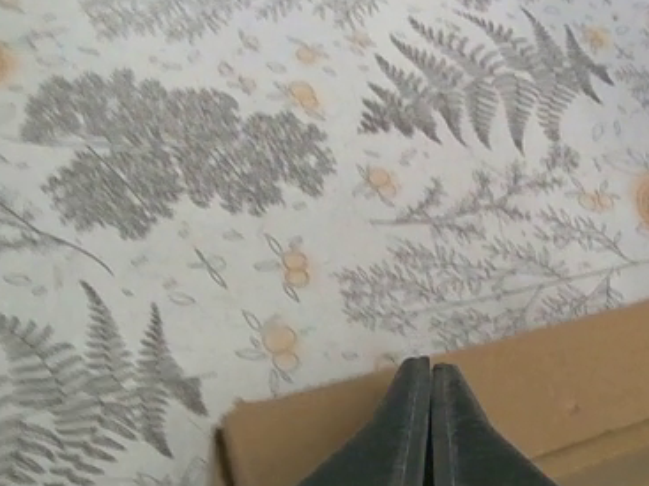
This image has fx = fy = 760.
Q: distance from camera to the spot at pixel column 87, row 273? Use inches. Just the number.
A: 12.2
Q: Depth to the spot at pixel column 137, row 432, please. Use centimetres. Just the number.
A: 27.9
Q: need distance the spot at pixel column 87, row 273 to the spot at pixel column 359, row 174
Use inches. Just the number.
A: 4.9
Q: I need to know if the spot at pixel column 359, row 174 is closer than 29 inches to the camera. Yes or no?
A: yes
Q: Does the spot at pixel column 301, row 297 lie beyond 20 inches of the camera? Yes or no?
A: no
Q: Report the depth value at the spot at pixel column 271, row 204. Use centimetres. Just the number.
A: 33.9
